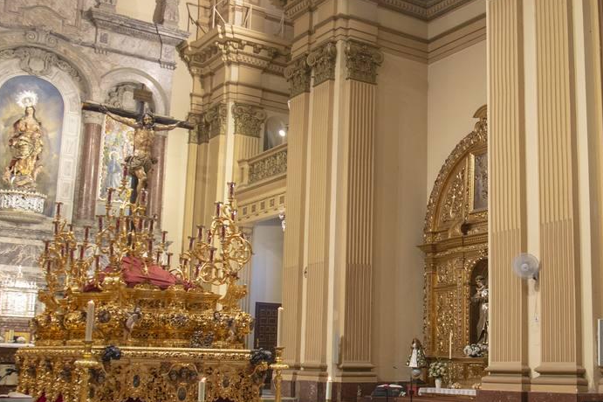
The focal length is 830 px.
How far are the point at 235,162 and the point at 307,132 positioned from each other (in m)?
4.21

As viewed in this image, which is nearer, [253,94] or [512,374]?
[512,374]

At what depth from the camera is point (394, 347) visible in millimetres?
15281

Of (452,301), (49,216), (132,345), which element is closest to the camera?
(132,345)

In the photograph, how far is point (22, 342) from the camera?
659 inches

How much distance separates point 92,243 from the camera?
2030 centimetres

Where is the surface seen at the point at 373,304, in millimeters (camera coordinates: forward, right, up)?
(15043, 1314, -1865)

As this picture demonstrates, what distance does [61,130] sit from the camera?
2067cm

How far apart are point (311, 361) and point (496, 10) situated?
280 inches

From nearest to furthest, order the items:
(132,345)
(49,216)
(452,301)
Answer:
1. (132,345)
2. (452,301)
3. (49,216)

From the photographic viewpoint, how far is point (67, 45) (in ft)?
68.6

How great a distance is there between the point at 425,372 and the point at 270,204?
18.8 ft

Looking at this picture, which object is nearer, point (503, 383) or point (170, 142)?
point (503, 383)

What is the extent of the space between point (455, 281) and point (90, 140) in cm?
1023

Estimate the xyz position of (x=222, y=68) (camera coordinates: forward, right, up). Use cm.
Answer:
(2061, -188, 321)

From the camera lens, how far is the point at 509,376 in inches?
413

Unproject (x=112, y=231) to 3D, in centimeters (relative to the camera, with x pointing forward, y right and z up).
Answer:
(1080, -234, -37)

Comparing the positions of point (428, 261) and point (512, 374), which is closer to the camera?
point (512, 374)

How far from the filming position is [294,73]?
16947mm

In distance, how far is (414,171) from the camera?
16.0 m

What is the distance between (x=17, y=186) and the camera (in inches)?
782

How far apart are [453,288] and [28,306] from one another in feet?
31.7

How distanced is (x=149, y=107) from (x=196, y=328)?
40.7ft
